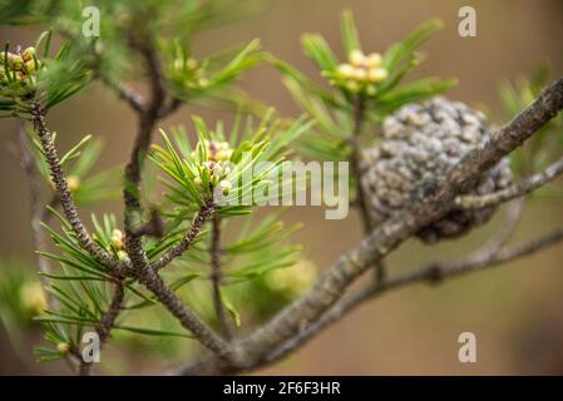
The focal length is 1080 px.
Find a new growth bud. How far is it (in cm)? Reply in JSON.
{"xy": [360, 73], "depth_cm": 31.6}
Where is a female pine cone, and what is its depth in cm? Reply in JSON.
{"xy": [425, 161], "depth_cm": 31.0}
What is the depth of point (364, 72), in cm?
31.8
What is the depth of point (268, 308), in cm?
38.1
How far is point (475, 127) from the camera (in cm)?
31.4
